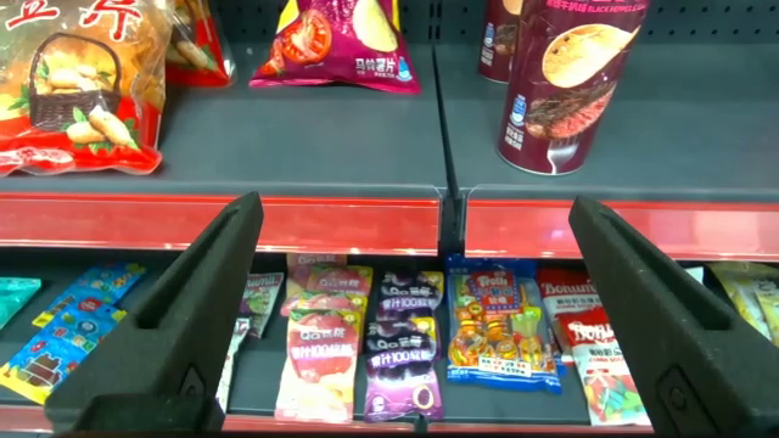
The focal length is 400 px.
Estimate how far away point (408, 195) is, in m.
0.242
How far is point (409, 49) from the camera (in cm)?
45.9
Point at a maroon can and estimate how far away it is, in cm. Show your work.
Location: (577, 32)
Edges: (513, 72), (614, 90)
Size in the image = sqrt((614 - 513)^2 + (90 - 72)^2) = 103 px
True size ≈ 6.3 cm
Distance = focal length * true size / size in the image = 400 * 6.3 / 103 = 24.5 cm
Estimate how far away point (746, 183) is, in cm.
27.0
